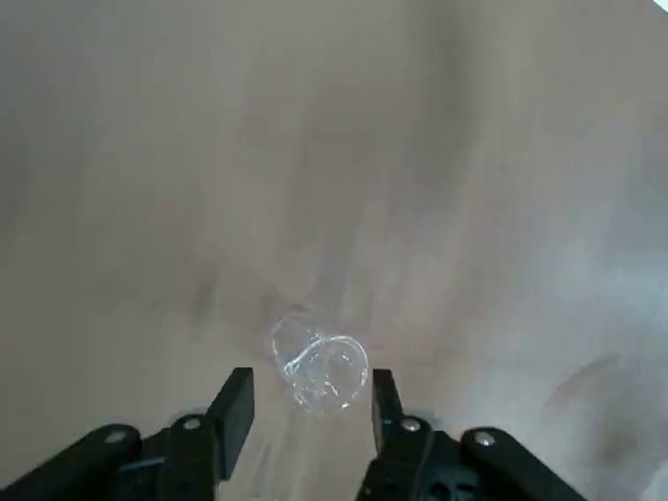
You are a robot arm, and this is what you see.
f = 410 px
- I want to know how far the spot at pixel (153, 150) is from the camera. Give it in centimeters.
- Looks like 22.8 cm.
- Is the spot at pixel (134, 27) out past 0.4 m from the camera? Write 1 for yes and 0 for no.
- 0
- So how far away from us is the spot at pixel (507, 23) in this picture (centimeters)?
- Around 31.3 cm.
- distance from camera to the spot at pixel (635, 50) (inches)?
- The spot at pixel (635, 50) sits about 14.9 in away.
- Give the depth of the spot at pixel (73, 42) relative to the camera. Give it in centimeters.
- Around 20.4 cm.
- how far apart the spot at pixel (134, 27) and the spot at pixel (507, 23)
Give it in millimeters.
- Approximately 268 mm.
